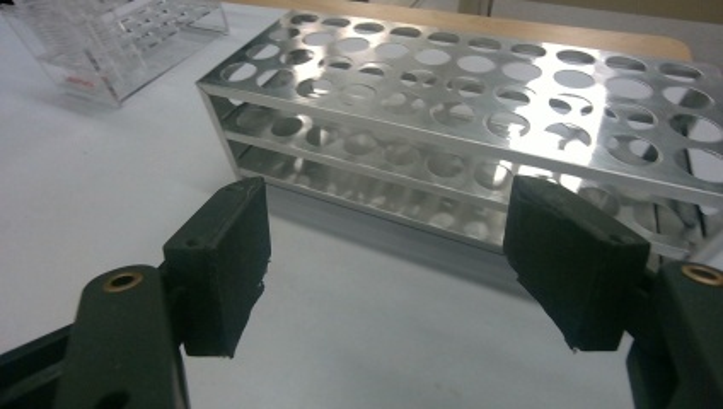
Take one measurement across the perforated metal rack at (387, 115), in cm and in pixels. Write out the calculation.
Physical span: about 11.6 cm
Edge pixels: (448, 233), (475, 34)
Span in the image = sqrt((475 - 448)^2 + (233 - 34)^2) = 201 px
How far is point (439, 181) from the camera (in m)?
0.179
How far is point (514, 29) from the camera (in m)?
0.427
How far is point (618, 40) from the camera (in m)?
0.397
